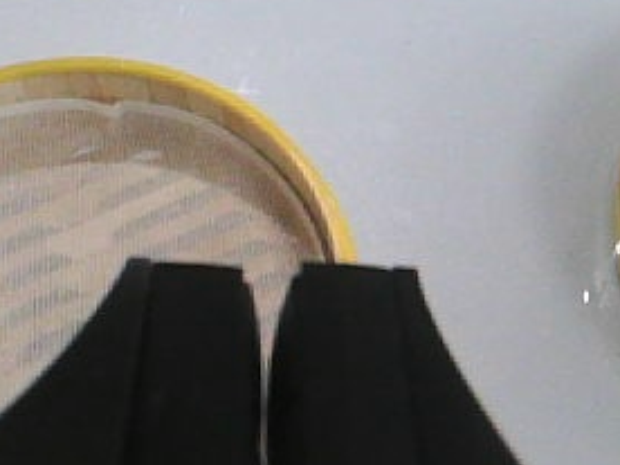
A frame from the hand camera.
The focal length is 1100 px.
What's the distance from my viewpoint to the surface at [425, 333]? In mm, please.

It's about 105 mm away.

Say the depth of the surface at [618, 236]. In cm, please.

The surface at [618, 236] sits about 45.9 cm away.

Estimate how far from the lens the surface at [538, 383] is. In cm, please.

I'd estimate 43.8 cm.

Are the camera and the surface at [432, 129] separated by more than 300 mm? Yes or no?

yes

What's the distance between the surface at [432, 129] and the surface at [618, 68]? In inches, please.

I'd say 3.7 in.

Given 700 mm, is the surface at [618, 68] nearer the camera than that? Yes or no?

yes

